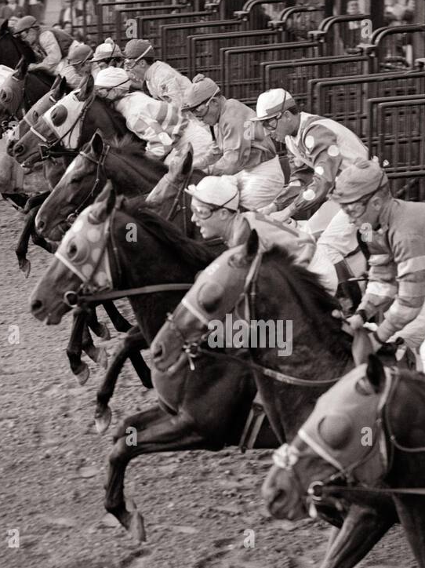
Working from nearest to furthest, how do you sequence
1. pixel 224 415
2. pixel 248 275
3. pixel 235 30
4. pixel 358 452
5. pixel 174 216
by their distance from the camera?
pixel 358 452 → pixel 248 275 → pixel 224 415 → pixel 174 216 → pixel 235 30

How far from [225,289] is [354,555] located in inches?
41.8

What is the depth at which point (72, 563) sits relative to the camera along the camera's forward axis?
19.1 feet

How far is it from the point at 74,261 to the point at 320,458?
2.69 meters

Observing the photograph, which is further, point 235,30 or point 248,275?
point 235,30

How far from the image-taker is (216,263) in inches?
196

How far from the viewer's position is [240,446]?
19.5 feet

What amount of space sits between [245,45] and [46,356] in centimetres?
649

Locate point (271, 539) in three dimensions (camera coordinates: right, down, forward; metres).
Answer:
(0.27, 1.15, 6.00)

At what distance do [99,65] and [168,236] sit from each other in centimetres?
579

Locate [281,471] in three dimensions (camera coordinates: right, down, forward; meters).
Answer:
(0.19, 0.52, 3.75)

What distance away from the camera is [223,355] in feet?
17.1

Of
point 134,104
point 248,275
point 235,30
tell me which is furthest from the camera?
point 235,30

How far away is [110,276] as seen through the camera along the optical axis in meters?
6.22

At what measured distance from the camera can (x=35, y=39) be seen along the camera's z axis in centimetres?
1404

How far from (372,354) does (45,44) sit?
10.1 meters

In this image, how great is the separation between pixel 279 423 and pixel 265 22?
1226cm

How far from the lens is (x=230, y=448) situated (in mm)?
7235

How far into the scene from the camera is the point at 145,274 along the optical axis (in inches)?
246

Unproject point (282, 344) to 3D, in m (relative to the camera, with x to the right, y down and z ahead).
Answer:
(0.26, 0.22, 4.97)

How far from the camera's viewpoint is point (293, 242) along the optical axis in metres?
5.26

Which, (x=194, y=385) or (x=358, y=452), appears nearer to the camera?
(x=358, y=452)

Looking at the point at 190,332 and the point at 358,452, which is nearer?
the point at 358,452
